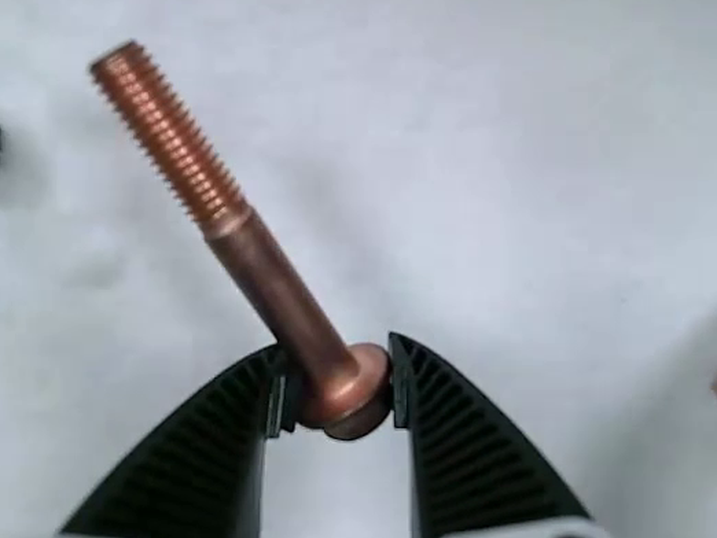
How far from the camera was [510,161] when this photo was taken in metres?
0.162

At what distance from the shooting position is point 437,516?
84 mm

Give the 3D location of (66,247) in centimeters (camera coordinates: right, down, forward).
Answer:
(-7.4, -0.5, 16.0)

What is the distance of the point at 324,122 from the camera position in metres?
0.154

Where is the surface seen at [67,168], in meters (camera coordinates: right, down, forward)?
(-0.071, -0.025, 0.153)

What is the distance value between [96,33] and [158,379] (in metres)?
0.091

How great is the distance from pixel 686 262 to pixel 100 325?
0.164 m

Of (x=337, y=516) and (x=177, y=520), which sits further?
(x=337, y=516)

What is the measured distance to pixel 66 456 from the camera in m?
0.184

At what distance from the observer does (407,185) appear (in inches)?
6.38

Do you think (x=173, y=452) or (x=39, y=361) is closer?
(x=173, y=452)

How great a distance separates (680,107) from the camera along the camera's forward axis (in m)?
0.160

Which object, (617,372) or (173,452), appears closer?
(173,452)

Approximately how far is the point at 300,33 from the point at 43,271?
0.292ft

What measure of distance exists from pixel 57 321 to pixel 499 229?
121 millimetres

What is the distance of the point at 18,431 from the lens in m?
0.179

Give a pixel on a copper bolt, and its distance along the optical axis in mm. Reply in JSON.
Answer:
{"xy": [224, 220], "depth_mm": 110}

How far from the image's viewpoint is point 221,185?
10.9 cm
